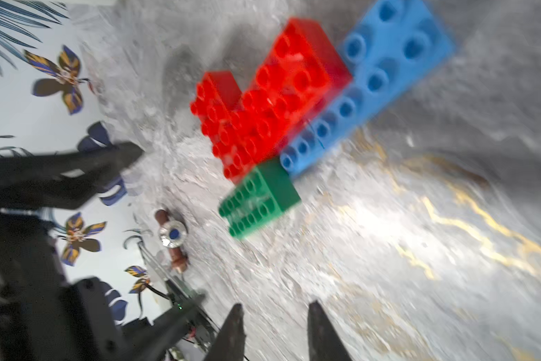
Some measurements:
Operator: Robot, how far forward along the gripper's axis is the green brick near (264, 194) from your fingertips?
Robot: 6.1 centimeters.
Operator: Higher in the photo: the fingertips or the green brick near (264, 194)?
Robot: The green brick near (264, 194).
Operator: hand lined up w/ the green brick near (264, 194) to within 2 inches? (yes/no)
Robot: Yes.
